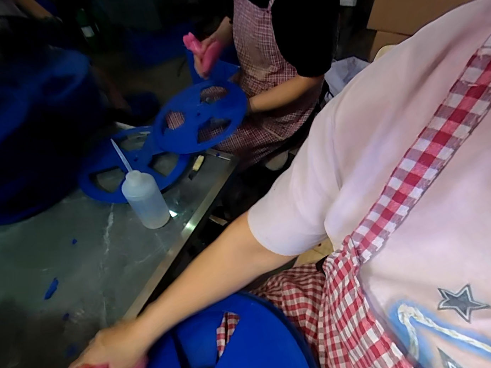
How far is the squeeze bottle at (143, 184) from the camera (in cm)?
59.0
